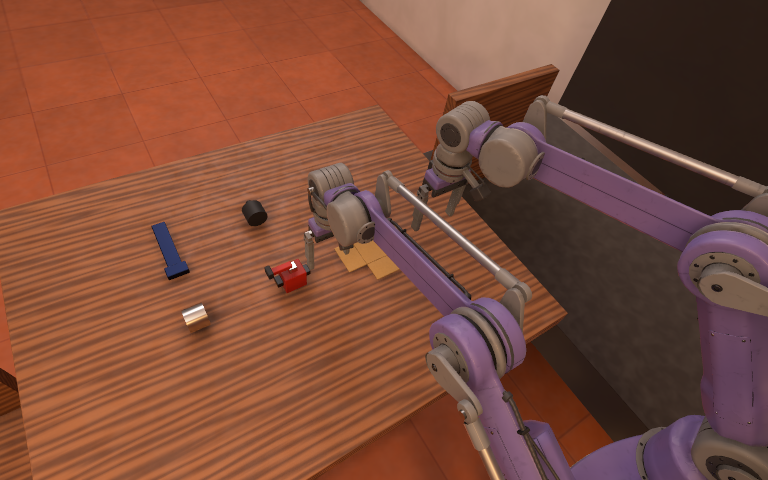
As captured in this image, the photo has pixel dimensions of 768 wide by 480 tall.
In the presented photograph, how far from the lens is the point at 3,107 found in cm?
235.7

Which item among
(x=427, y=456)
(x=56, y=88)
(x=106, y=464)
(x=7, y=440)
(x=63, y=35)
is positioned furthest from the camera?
(x=63, y=35)

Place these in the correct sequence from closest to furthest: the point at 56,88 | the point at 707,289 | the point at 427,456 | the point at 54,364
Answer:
the point at 707,289 < the point at 54,364 < the point at 427,456 < the point at 56,88

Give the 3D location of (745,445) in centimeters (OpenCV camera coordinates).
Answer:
(51.5, 29.3, 62.4)

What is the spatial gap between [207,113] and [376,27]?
5.099 feet

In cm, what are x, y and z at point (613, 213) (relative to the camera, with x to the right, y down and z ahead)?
(33.6, -3.9, 64.0)

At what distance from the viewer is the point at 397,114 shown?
8.976 feet

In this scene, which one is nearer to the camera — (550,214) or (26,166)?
(550,214)

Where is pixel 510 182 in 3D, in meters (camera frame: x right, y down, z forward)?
(0.196, -0.089, 0.678)

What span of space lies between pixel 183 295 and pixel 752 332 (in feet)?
3.30

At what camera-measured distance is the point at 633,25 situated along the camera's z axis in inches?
65.04

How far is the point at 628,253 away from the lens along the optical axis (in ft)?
5.14

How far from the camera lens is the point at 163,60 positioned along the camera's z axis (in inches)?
109.41

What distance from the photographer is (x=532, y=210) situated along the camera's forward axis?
1640 mm

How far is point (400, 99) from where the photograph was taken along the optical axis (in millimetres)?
2834

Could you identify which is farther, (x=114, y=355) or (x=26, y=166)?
(x=26, y=166)

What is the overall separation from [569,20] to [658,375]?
1671 millimetres

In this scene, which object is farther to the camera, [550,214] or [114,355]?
[550,214]

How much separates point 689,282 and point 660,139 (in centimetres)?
142.6

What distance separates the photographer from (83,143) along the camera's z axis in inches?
89.39

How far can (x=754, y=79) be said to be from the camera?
55.22 inches

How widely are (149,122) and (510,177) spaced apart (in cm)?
236.8

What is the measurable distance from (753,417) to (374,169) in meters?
0.99
